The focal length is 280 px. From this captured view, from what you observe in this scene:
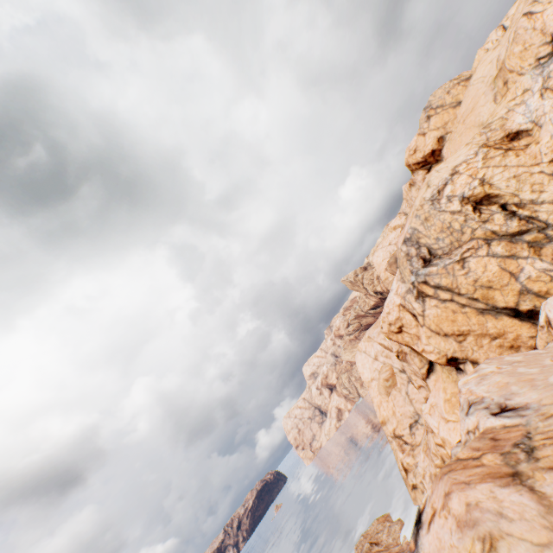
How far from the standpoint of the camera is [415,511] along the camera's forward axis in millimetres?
39688

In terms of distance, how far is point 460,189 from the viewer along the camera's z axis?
23.5 meters

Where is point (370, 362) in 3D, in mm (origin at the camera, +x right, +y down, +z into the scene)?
(18066, 16567, 53281)

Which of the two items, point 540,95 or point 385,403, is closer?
point 540,95

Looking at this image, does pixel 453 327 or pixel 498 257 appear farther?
pixel 453 327

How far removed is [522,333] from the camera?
2192 cm

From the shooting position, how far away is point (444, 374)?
30.5 meters

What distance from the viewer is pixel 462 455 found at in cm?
925

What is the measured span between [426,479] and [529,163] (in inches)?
1327

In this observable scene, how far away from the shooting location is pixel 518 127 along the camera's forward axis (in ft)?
75.6

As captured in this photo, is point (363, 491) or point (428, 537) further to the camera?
point (363, 491)

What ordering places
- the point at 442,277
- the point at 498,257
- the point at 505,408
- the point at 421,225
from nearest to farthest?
the point at 505,408
the point at 498,257
the point at 442,277
the point at 421,225

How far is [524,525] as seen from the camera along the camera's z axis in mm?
6199

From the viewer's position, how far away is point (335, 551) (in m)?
53.1

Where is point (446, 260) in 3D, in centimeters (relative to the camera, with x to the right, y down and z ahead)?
(1499, -141, 2441)

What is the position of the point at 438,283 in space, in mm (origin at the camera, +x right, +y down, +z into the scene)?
(14511, 658, 24766)

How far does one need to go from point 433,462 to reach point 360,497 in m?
41.6

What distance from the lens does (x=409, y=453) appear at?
44281 mm

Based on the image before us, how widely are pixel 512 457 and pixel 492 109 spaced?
3326 centimetres

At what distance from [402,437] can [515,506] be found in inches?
1948

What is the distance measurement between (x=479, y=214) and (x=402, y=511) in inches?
1808

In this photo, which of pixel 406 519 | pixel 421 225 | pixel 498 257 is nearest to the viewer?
pixel 498 257

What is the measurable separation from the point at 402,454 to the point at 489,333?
32136 mm
